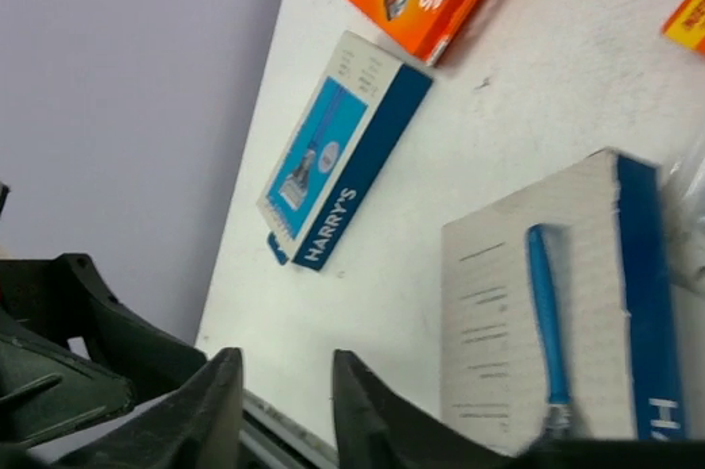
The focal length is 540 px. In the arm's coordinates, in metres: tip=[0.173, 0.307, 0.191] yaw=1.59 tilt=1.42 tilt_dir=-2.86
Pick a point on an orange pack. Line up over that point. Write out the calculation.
Orange pack: at (421, 3)
Going straight down, the gripper lands at: (602, 406)
Gap right in the picture: about -0.070 m
Gap up in the picture: about 0.322 m
Picture right, in the arm's axes = (cos(yaw), sin(yaw)) = (cos(1.59), sin(1.59)) = (-0.019, 1.000)
Picture up, in the arm's axes = (-sin(yaw), cos(yaw)) = (-1.000, -0.019)
Move = gap right * picture right + gap up * picture up = -0.070 * (-0.019, 1.000) + 0.322 * (-1.000, -0.019) = (-0.321, -0.076) m
New position = tip + move = (0.173, 0.307) + (-0.321, -0.076) = (-0.148, 0.231) m
Length of the move = sqrt((-0.321)^2 + (-0.076)^2) = 0.330 m
Lined up before moving (within 0.02 m)? 0.330 >= 0.02, so no
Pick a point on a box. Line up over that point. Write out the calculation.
Box: at (367, 95)
Going straight down, the gripper lands at: (602, 406)
Gap right in the picture: about -0.127 m
Gap up in the picture: about 0.268 m
Picture right, in the arm's axes = (cos(yaw), sin(yaw)) = (cos(1.59), sin(1.59)) = (-0.019, 1.000)
Picture up, in the arm's axes = (-sin(yaw), cos(yaw)) = (-1.000, -0.019)
Move = gap right * picture right + gap up * picture up = -0.127 * (-0.019, 1.000) + 0.268 * (-1.000, -0.019) = (-0.266, -0.132) m
New position = tip + move = (0.173, 0.307) + (-0.266, -0.132) = (-0.093, 0.175) m
Length of the move = sqrt((-0.266)^2 + (-0.132)^2) = 0.297 m
Lined up before moving (within 0.02 m)? 0.297 >= 0.02, so no
